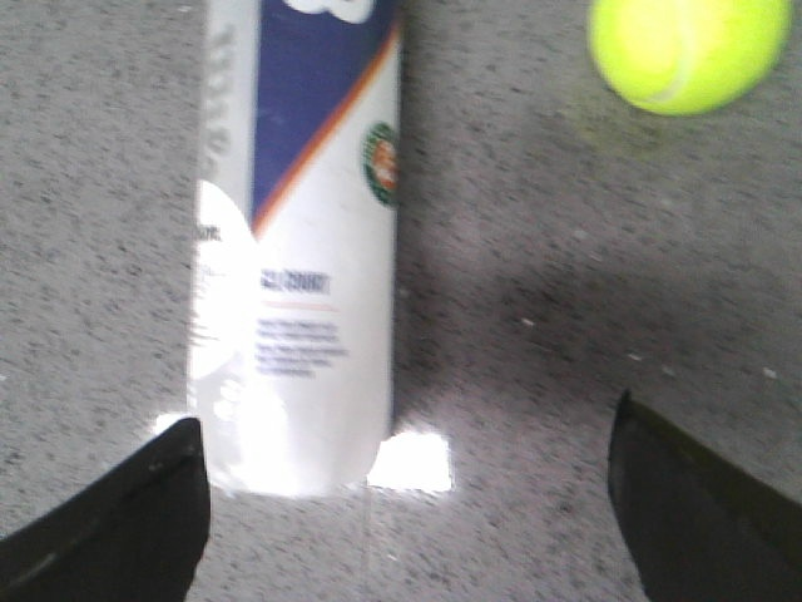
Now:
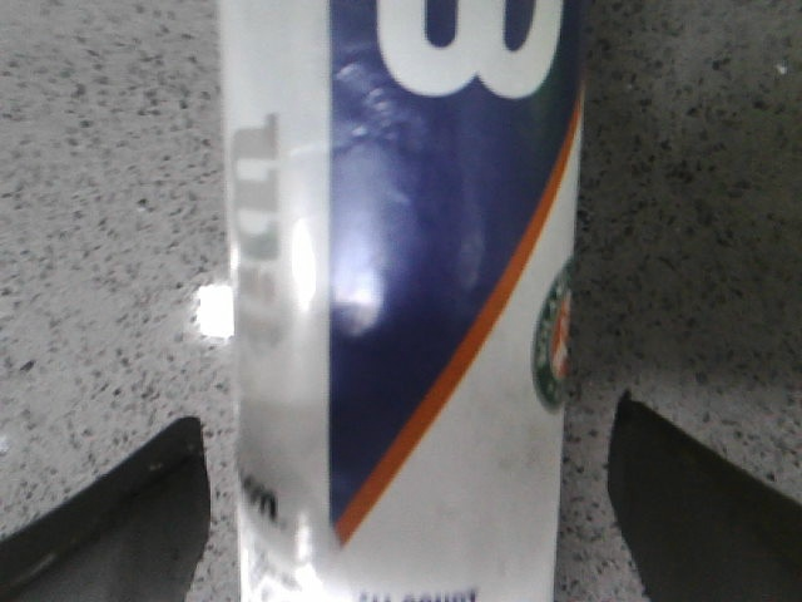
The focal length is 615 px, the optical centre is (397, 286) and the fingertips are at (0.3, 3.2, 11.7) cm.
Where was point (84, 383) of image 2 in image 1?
[91, 263]
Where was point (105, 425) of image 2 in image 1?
[101, 294]
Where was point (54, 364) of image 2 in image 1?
[73, 251]
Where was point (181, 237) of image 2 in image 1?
[170, 164]
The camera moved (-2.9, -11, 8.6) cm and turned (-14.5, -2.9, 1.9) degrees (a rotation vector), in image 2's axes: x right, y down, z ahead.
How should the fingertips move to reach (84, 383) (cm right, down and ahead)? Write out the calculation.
Match in image 1: (91, 263)
Lens distortion: small
Corrected for the turn = (91, 263) rotated by (14.5, 2.9, -1.9) degrees = (114, 115)
Disparity in y = 115 - 383 = -268 px
Pixels from centre = 115 - 286 = -171 px
Depth = (focal length * move down - pixels from centre * move ahead) / disparity = (615 * (-11) - (-171) * 8.6) / (-268) = (-6765 - (-1470.6)) / (-268) = -5294.4 / (-268) = 19.8 cm
Right of the camera = (x - centre x) * depth / focal length = (84 - 397) * 19.8 / 615 = -10.1 cm
Down from the camera = (y - centre y) * depth / focal length = (383 - 286) * 19.8 / 615 = 3.1 cm
From the fingertips = (right, down, depth) - fingertips = (-10.1, 3.1, 19.8) - (0.3, 3.2, 11.7) = (-10.4, -0.1, 8.1) cm
Is that point where the fingertips would close? no
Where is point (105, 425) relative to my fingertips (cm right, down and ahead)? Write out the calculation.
Match in image 1: (101, 294)
Lens distortion: small
Corrected for the turn = (101, 294) rotated by (14.5, 2.9, -1.9) degrees = (129, 147)
Disparity in y = 147 - 425 = -278 px
Pixels from centre = 147 - 286 = -139 px
Depth = (focal length * move down - pixels from centre * move ahead) / disparity = (615 * (-11) - (-139) * 8.6) / (-278) = (-6765 - (-1195.4)) / (-278) = -5569.6 / (-278) = 20.0 cm
Right of the camera = (x - centre x) * depth / focal length = (105 - 397) * 20.0 / 615 = -9.5 cm
Down from the camera = (y - centre y) * depth / focal length = (425 - 286) * 20.0 / 615 = 4.5 cm
From the fingertips = (right, down, depth) - fingertips = (-9.5, 4.5, 20.0) - (0.3, 3.2, 11.7) = (-9.8, 1.3, 8.3) cm
Is that point where the fingertips would close? no
